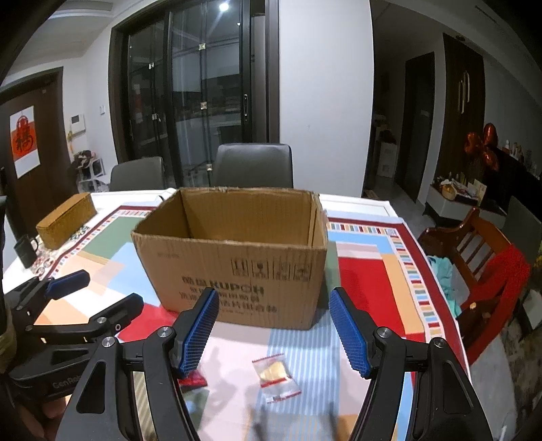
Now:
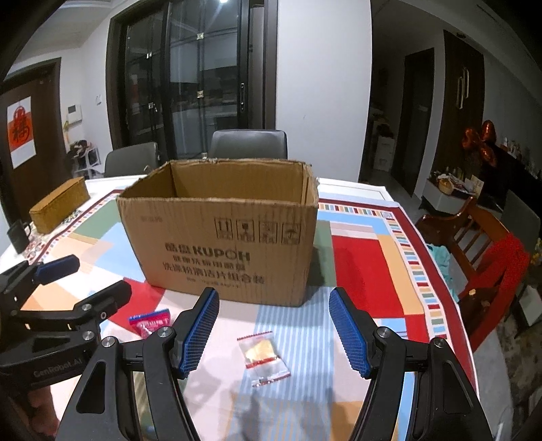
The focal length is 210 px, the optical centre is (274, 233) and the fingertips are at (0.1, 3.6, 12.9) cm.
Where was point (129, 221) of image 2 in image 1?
[145, 253]
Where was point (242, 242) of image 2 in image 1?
[257, 278]
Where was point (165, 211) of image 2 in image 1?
[182, 250]
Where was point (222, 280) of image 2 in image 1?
[237, 308]
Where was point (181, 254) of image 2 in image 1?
[198, 287]
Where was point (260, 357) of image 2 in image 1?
[273, 377]
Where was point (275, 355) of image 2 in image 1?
[287, 375]
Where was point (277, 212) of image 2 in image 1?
[290, 255]
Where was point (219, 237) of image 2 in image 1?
[235, 274]
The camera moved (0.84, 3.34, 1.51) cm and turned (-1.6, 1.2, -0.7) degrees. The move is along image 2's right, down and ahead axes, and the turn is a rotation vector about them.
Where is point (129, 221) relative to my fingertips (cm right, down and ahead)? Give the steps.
Match in image 1: (145, 253)
Lens distortion: too large to triangulate
Depth ≈ 20.7 cm
Right of the camera ≈ -17.3 cm
Down from the camera ≈ -1.5 cm
Offset = (right, down, depth) - fingertips = (-17.3, -1.5, 20.7) - (0.1, 3.6, 12.9) = (-17.4, -5.1, 7.8) cm
Between the fingers? no
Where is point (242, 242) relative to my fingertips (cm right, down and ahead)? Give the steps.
Match in image 1: (257, 278)
Lens distortion: small
Corrected for the turn = (257, 278) rotated by (1.6, -1.2, 0.7) degrees = (252, 272)
Shift in y = 272 - 242 = 30 px
Pixels from centre = 272 - 233 = 39 px
Depth = (focal length · move down - pixels from centre · move ahead) / shift = (210 · 3.34 - 39 · 1.51) / 30 = (701.4 - 58.89) / 30 = 642.51 / 30 = 21.4 cm
Right of the camera = (x - centre x) · depth / focal length = (242 - 274) · 21.4 / 210 = -3.3 cm
Down from the camera = (y - centre y) · depth / focal length = (242 - 233) · 21.4 / 210 = 0.9 cm
Offset = (right, down, depth) - fingertips = (-3.3, 0.9, 21.4) - (0.1, 3.6, 12.9) = (-3.4, -2.7, 8.5) cm
Between the fingers? no
